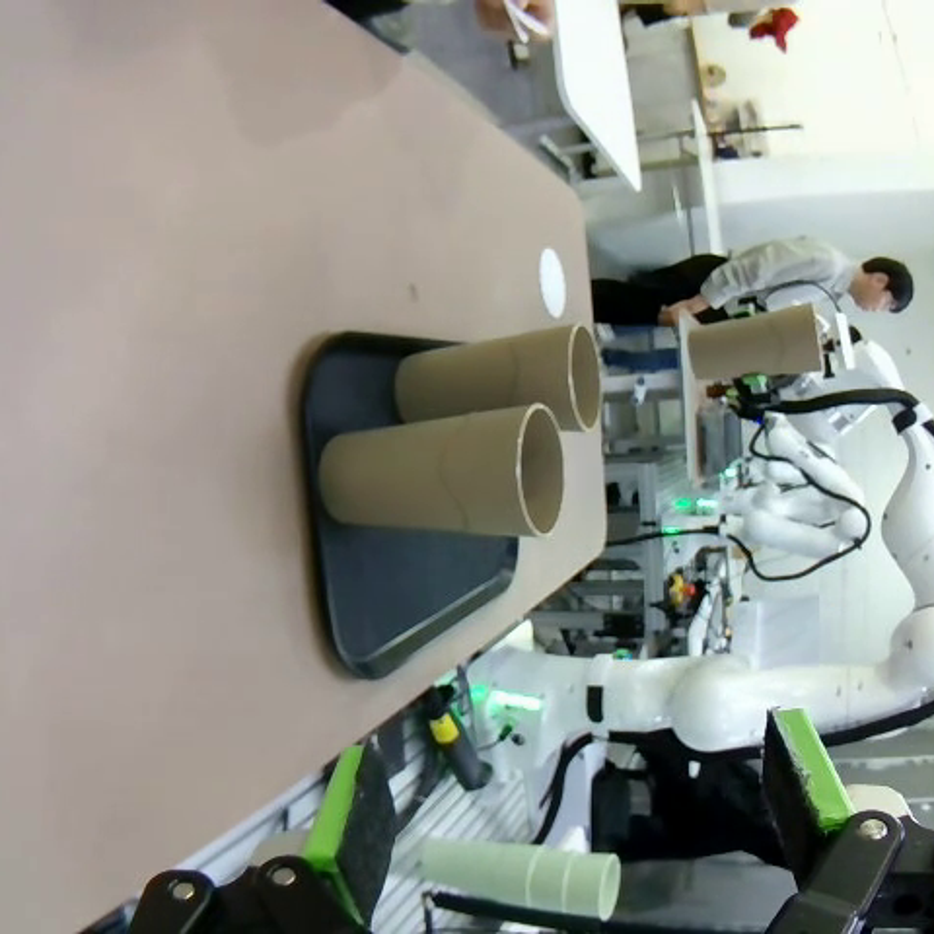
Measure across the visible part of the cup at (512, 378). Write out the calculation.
Actual span ≈ 17.0 cm
Opposite edges: (395, 378), (598, 378)
Span in pixels = 598 - 395 = 203 px
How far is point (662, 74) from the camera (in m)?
3.475
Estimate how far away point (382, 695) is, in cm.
56.7
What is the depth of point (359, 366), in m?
0.532
